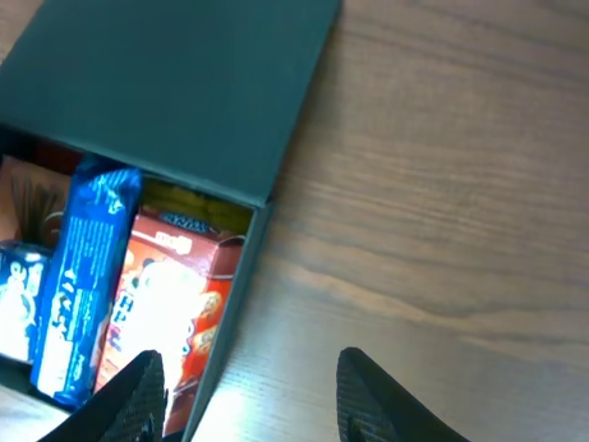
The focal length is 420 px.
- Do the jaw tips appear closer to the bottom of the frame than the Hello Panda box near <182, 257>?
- yes
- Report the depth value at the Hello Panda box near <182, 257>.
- 10.2 inches
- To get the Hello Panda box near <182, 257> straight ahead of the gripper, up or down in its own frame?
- down
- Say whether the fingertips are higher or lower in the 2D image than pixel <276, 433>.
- higher
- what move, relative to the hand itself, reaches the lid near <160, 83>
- 2.2 inches to the left, 1.8 inches up and 8.4 inches forward
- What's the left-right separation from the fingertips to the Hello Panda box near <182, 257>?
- 1.6 inches to the left
